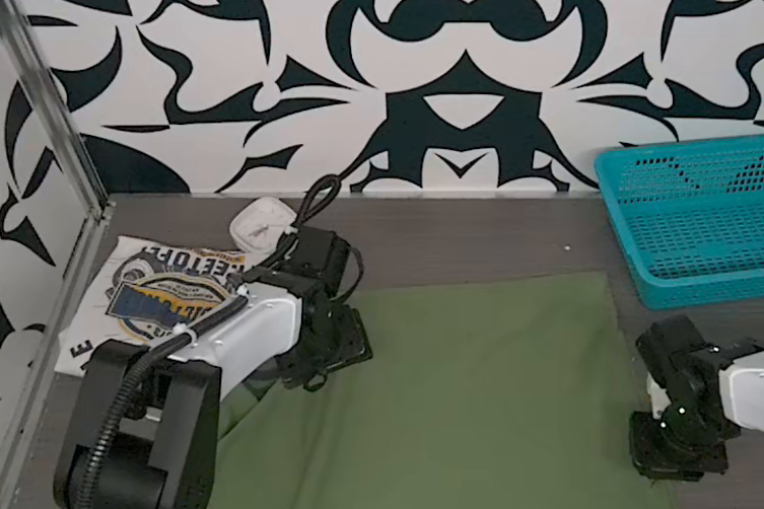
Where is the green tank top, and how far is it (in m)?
(489, 464), 0.945 m
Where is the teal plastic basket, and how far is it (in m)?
(759, 215), 1.217 m
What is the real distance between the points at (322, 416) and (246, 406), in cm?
9.6
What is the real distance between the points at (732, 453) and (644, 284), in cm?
24.8
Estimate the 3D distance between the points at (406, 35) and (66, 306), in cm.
65.2
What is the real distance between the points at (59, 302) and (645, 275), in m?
0.868
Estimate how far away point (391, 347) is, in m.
1.034
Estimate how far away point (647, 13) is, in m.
1.042
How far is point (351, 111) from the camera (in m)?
1.148
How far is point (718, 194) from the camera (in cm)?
122.1
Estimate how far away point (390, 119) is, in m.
1.179
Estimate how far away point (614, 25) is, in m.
1.057
